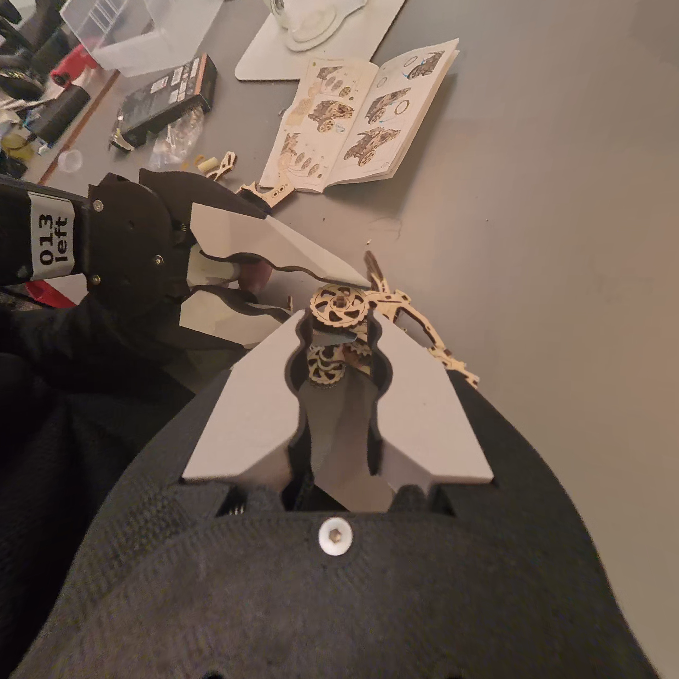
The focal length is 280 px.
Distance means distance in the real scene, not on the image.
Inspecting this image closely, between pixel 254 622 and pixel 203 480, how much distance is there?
29 millimetres

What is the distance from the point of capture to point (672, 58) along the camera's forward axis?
213 mm

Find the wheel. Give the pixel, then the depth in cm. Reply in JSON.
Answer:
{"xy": [338, 305], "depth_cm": 15.6}

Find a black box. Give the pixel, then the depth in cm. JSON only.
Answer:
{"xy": [165, 99], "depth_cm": 42.2}

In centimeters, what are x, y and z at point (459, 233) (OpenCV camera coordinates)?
(9.8, -8.7, 23.3)

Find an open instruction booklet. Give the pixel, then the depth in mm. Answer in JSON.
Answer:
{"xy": [367, 117], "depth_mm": 285}

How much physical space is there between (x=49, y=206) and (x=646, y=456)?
1.085 feet

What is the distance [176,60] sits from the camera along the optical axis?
484 mm

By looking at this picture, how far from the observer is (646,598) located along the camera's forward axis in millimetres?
142

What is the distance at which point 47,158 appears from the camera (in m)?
0.574

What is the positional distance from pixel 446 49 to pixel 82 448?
1.534 feet

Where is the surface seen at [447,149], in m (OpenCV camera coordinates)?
(0.099, -0.174, 0.260)

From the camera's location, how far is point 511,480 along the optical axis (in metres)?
0.062

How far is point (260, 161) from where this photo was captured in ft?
1.139

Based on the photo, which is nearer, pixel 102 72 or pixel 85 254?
pixel 85 254

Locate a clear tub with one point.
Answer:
[121,36]

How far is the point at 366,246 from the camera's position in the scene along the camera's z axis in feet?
0.853

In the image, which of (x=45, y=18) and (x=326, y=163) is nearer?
(x=326, y=163)

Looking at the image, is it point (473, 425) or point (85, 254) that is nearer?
point (473, 425)

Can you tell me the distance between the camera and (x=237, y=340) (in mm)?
164

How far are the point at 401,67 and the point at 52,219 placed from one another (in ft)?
1.087
